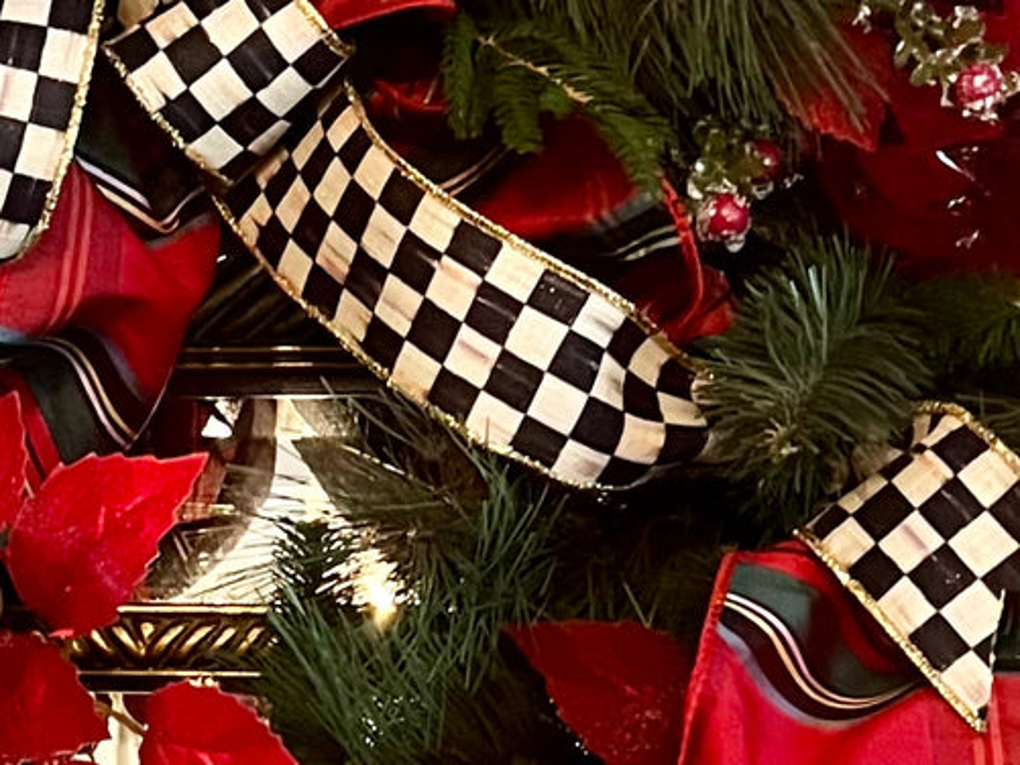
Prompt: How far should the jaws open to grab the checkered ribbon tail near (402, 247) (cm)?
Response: 4.2

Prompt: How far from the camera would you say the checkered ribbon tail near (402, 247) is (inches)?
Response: 30.4

